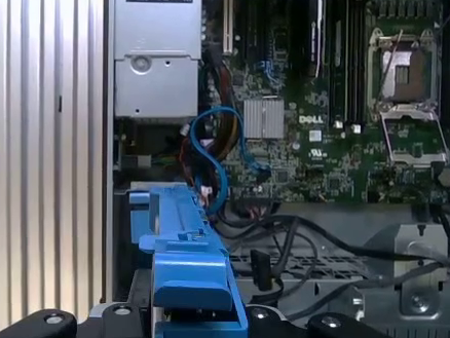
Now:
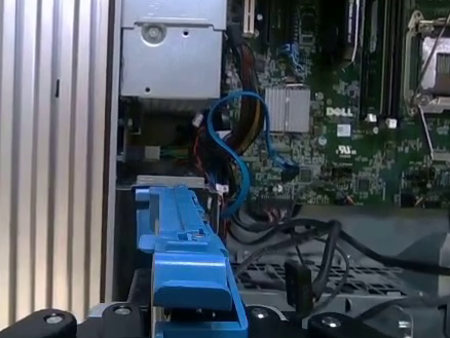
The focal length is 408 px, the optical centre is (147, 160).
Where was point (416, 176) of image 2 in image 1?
[380, 174]
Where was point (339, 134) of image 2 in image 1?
[311, 139]
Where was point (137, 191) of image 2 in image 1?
[131, 195]
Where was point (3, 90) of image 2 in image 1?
[12, 107]
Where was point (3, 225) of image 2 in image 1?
[15, 227]
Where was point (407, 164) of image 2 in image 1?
[372, 165]
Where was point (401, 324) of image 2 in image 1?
[355, 301]
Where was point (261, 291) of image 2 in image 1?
[241, 278]
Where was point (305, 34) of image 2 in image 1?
[279, 51]
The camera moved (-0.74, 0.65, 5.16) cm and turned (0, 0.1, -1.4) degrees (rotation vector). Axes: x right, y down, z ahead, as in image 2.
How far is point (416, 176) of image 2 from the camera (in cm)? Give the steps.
In image 1: (380, 174)
Lens distortion: small
Corrected for the turn = (380, 174) rotated by (0, -0.1, 1.4) degrees = (379, 180)
Parallax in x = 379 - 416 = -37 px
Pixels from centre = 379 - 147 = 232 px
Depth = (focal length * move right - pixels from centre * move ahead) / parallax = (408 * (-0.74) - 232 * 5.16) / (-37) = (-301.92 - 1197.12) / (-37) = -1499.04 / (-37) = 40.5 cm
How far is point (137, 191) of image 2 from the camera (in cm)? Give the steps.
In image 1: (131, 195)
Lens distortion: small
Corrected for the turn = (131, 195) rotated by (0, -0.1, 1.4) degrees = (129, 195)
Parallax in x = 129 - 137 = -8 px, too small to triangulate
Estimated depth ≈ 25.5 cm
